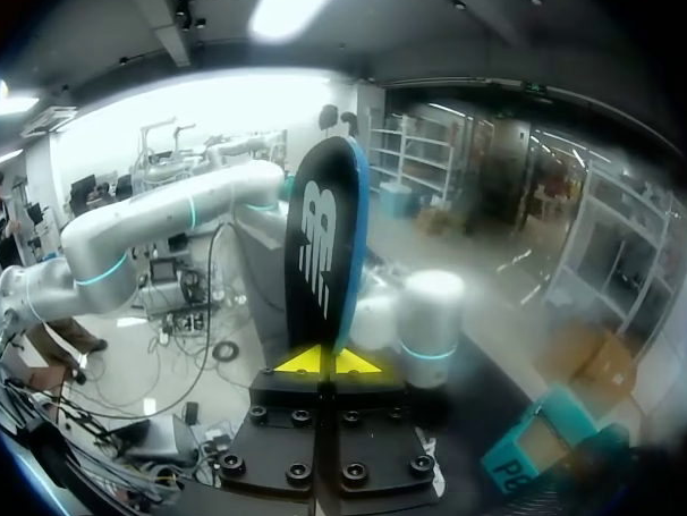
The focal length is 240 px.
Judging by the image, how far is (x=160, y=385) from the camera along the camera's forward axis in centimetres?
109.6

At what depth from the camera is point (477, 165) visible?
3080 mm

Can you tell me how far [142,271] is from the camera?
2050mm

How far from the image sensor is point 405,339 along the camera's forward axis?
352 mm

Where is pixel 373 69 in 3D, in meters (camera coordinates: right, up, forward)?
(0.709, 4.047, 3.963)

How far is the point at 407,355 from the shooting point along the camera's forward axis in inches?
13.95

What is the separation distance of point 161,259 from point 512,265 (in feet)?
14.006

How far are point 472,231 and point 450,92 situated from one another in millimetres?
2781

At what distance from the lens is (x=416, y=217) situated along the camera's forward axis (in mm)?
4034

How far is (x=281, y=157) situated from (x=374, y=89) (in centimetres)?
426.0

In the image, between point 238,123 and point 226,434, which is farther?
point 238,123

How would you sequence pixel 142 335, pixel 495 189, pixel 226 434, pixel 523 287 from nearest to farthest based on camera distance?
pixel 226 434, pixel 142 335, pixel 523 287, pixel 495 189

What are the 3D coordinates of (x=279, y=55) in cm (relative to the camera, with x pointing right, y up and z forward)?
(-111.9, 375.3, 311.4)

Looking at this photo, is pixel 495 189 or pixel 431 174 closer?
pixel 431 174

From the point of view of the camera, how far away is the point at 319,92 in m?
3.915

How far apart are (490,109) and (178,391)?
5.813m

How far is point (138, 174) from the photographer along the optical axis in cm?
120.8

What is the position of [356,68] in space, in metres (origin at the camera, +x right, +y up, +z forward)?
(0.338, 4.019, 3.919)

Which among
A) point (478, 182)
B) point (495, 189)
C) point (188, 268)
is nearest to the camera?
point (188, 268)

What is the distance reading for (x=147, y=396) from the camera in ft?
3.228

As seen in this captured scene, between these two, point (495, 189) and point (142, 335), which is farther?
point (495, 189)

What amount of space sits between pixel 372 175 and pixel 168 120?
443.0 cm

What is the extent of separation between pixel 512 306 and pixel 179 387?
3.153 metres
